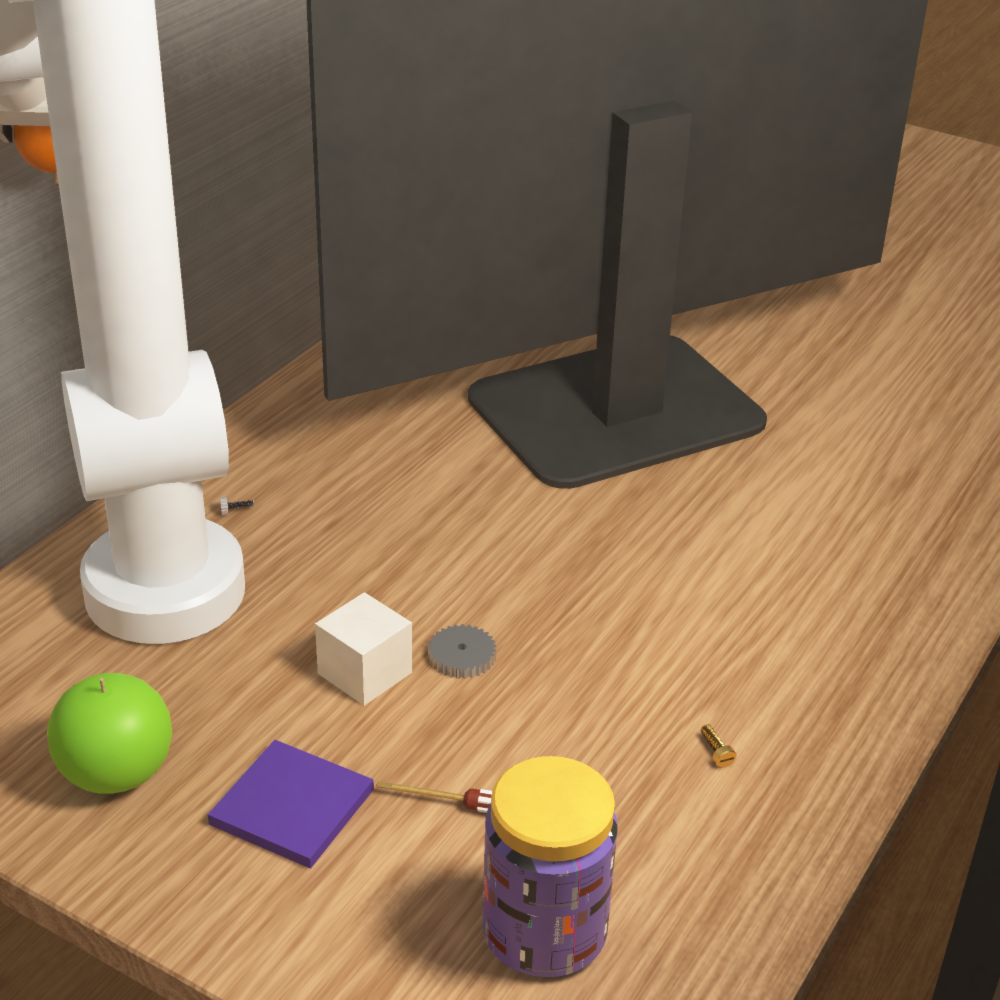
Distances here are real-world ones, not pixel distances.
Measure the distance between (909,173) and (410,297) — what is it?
80.0cm

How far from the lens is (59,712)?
3.371 ft

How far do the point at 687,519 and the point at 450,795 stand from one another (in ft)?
1.169

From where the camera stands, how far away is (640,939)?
3.193 feet

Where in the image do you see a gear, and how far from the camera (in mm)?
(462, 651), 1160 mm

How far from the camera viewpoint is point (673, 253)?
131.9 cm

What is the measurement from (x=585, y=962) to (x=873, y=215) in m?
0.761

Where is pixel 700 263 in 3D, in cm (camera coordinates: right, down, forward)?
(16.6, -19.6, 137.5)

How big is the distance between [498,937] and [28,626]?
1.454 feet

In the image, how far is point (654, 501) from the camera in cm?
132.4

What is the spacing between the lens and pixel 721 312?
157.0 centimetres

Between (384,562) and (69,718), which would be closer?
(69,718)

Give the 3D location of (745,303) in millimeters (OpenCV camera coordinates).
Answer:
(235, -188, 1585)

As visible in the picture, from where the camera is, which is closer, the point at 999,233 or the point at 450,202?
the point at 450,202

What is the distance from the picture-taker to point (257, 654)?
45.89 inches

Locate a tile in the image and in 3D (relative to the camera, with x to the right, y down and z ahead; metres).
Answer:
[291,803], at (-0.131, 0.190, 1.040)

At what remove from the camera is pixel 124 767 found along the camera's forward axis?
1.019 m

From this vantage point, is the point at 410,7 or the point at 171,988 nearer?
the point at 171,988

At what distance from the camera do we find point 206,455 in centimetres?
110.5
